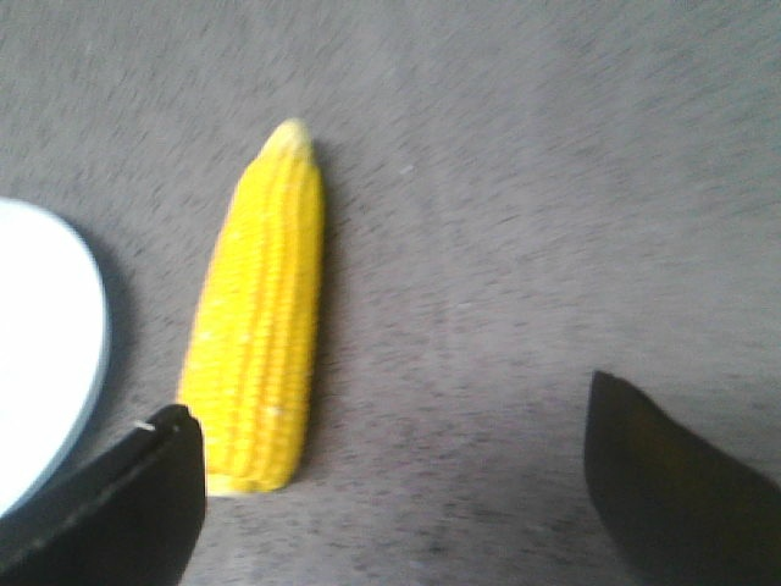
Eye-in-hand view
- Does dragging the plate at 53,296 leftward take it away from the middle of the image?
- Yes
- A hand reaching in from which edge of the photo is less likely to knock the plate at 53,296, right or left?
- Right
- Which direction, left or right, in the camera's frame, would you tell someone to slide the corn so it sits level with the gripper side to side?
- Right
